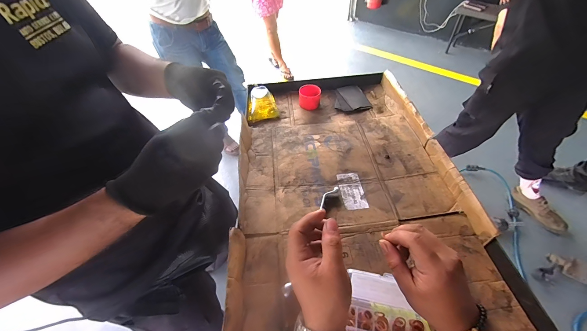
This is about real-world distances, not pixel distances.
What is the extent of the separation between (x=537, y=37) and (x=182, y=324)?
4.150 ft

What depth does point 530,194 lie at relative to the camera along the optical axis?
1.307 metres

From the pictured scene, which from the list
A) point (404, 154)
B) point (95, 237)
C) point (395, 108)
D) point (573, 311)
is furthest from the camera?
point (573, 311)

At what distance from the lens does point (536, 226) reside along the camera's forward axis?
1288 mm

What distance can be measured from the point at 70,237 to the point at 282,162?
41.7cm

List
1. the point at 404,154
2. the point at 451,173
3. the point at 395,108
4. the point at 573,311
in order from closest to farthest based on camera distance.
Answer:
the point at 451,173 → the point at 404,154 → the point at 395,108 → the point at 573,311

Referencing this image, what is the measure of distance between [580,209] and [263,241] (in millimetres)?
1770

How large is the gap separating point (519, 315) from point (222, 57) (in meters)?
1.480

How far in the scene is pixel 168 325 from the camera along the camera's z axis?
54.4cm

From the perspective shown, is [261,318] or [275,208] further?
[275,208]

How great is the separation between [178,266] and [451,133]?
125.2cm

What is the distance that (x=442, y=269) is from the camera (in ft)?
0.910

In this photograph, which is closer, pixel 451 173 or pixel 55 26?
pixel 55 26

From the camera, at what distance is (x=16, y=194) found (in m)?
0.292

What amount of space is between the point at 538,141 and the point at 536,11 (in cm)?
62.7

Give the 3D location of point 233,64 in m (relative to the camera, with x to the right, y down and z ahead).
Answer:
(-0.348, -0.589, 1.466)

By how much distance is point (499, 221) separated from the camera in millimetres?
1276

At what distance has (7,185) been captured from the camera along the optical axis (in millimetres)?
286

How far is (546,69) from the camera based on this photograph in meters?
0.852

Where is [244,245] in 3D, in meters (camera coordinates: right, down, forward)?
(-0.092, 0.149, 0.468)

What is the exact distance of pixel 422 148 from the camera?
24.31 inches

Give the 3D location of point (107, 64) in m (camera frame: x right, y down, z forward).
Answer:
(-0.352, -0.192, 0.476)

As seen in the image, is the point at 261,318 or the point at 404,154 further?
the point at 404,154
